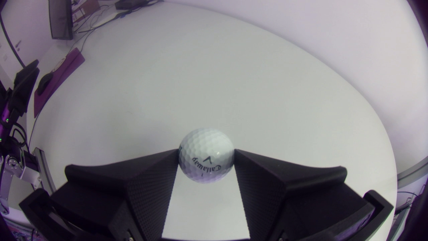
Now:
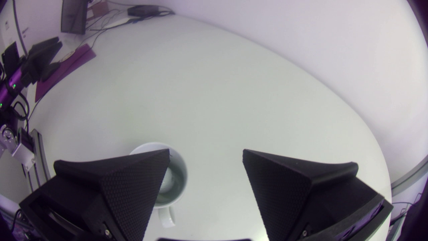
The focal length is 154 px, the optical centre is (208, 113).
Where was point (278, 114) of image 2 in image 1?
[277, 104]
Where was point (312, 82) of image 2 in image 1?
[316, 62]
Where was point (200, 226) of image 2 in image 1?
[194, 232]
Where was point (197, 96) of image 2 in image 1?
[186, 93]
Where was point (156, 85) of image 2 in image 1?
[144, 84]
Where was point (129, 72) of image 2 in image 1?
[117, 73]
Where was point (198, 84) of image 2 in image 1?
[188, 78]
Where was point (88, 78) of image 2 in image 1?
[80, 85]
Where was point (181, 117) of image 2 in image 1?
[170, 119]
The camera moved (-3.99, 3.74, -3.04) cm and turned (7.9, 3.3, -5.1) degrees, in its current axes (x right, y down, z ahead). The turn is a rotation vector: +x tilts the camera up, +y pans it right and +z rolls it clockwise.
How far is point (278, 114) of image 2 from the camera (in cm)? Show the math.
Match in image 1: (277, 104)
Lens distortion: too large to triangulate
Depth: about 36.8 cm
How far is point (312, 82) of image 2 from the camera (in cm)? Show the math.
Match in image 1: (316, 62)
Lens distortion: too large to triangulate
Depth: about 49.2 cm
